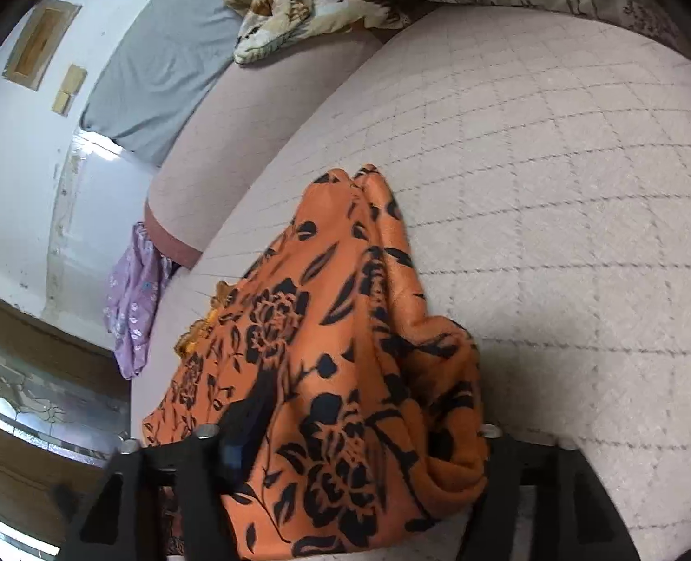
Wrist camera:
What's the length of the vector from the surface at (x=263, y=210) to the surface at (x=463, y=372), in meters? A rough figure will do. 0.36 meters
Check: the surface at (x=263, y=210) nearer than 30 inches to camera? yes
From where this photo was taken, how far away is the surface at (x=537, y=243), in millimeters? 110 millimeters
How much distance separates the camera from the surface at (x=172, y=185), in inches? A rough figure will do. 22 inches
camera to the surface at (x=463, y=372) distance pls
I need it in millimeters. 97 millimeters
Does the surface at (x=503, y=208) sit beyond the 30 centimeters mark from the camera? no
